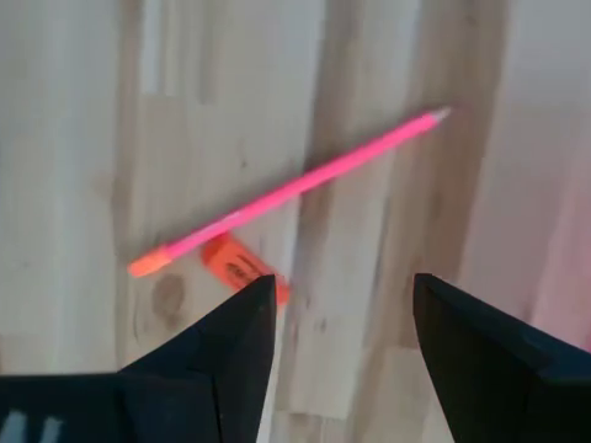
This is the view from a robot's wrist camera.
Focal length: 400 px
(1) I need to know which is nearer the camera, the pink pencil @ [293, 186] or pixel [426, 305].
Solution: Pixel [426, 305] is the nearer one.
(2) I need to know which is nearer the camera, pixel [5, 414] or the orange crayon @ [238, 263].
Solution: Pixel [5, 414] is the nearer one.
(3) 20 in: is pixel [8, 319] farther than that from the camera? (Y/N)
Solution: N.
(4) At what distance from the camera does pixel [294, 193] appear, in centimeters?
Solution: The depth is 20.6 cm.
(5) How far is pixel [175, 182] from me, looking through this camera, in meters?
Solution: Depth: 0.212 m.
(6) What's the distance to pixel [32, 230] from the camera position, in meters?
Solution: The camera is 0.224 m from pixel [32, 230].
